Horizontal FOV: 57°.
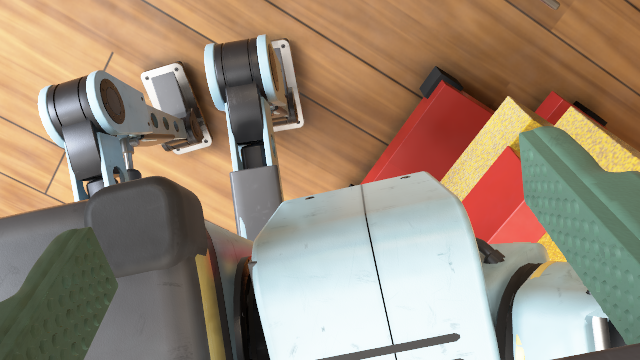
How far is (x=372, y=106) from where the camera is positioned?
4.232 ft

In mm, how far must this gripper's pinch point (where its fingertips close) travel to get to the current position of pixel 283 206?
221

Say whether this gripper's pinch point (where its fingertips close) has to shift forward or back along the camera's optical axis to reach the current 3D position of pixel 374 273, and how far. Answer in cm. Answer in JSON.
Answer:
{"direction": "forward", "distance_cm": 10.8}

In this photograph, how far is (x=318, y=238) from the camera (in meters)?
0.272

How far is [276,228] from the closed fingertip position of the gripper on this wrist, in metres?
0.148

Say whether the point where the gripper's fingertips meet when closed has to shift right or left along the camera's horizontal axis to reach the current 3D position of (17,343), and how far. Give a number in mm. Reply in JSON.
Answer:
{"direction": "left", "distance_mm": 55}

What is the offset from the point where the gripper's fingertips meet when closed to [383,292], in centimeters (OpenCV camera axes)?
(3.1, 4.1, 10.8)

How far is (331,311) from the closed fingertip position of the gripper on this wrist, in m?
0.122

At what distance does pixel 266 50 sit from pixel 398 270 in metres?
0.571

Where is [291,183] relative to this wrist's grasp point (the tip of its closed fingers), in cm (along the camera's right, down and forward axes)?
(-6.3, 0.0, 121.6)

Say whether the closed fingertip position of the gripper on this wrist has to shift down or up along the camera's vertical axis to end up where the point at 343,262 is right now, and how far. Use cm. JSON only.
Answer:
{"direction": "down", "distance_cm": 2.8}

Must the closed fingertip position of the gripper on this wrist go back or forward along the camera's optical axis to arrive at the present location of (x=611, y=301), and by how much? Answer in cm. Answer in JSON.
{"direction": "back", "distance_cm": 4.6}

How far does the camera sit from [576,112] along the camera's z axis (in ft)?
2.397

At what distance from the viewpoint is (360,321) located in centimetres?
26.3

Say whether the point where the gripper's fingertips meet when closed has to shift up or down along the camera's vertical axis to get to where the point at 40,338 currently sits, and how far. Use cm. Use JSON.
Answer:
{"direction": "down", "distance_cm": 2.4}

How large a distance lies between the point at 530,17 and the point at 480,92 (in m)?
0.182

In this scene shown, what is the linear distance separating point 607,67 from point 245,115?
0.879 metres

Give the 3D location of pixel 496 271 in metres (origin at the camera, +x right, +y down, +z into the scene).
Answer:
(0.087, 0.045, 0.287)

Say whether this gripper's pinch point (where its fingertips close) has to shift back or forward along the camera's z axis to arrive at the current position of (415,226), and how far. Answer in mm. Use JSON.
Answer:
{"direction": "forward", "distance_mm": 113}

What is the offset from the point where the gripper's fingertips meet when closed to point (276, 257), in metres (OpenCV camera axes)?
(-0.017, 0.027, 0.117)
